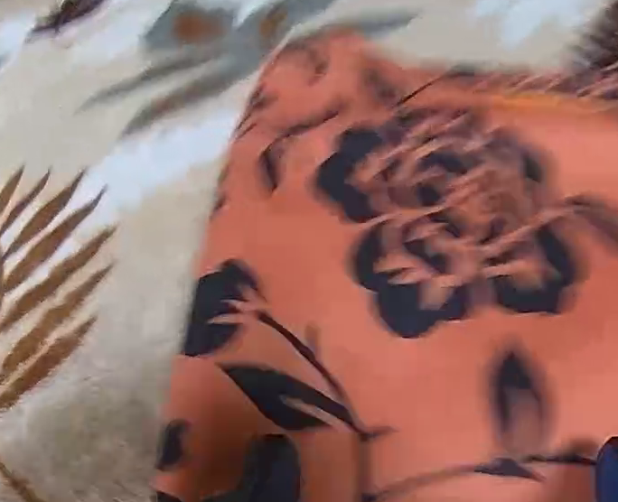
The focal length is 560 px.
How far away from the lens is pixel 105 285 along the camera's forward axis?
186mm

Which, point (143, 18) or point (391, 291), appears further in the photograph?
point (143, 18)

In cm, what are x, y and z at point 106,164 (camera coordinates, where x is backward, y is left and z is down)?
(-23.2, 9.1, -3.8)

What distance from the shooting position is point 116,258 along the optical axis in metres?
0.194

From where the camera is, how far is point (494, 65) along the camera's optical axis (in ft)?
0.846

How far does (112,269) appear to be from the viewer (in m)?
0.191

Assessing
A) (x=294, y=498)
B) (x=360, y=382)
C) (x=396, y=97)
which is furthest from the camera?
(x=396, y=97)

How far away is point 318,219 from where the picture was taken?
16.1 cm

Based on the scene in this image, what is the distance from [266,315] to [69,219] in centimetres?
11.8

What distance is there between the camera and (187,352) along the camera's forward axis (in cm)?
13.1

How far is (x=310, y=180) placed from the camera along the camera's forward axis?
171mm

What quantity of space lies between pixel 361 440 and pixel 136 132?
0.598ft

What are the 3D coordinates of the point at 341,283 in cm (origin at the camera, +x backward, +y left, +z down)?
(-14.6, -0.9, 0.8)

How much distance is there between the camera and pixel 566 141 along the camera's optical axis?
0.602 ft

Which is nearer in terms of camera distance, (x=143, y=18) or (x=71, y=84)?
(x=71, y=84)

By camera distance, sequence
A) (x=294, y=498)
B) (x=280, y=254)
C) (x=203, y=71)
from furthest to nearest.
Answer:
(x=203, y=71)
(x=280, y=254)
(x=294, y=498)

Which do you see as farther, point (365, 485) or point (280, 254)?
point (280, 254)

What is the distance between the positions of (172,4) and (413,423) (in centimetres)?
31.0

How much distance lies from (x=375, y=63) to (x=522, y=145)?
0.067 meters

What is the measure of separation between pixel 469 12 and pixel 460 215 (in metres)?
0.194

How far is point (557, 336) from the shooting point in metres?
0.132

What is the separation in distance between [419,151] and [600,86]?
3.87 inches

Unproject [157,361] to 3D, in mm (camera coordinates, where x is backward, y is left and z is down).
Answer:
(-163, 47, 32)
